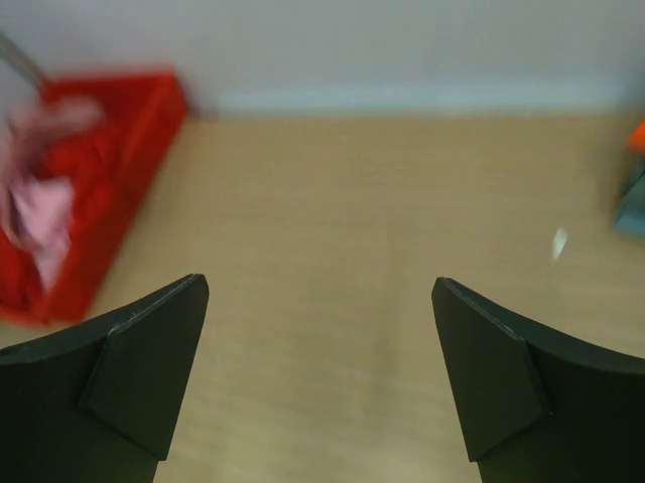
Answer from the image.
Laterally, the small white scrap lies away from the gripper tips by 25.4 centimetres right.
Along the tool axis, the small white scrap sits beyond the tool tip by 18.8 centimetres.
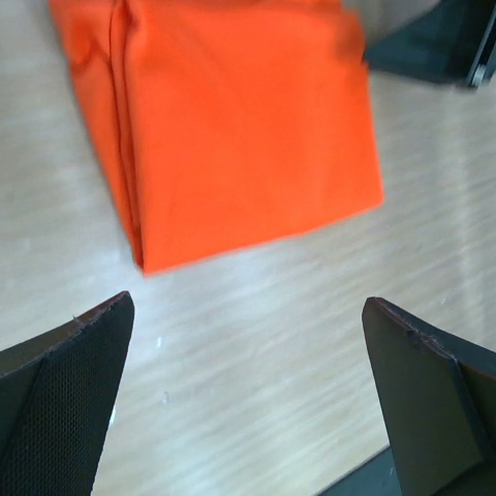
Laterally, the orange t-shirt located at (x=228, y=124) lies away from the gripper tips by 1.9 centimetres left.
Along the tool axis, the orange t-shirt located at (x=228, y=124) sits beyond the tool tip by 19.1 centimetres.
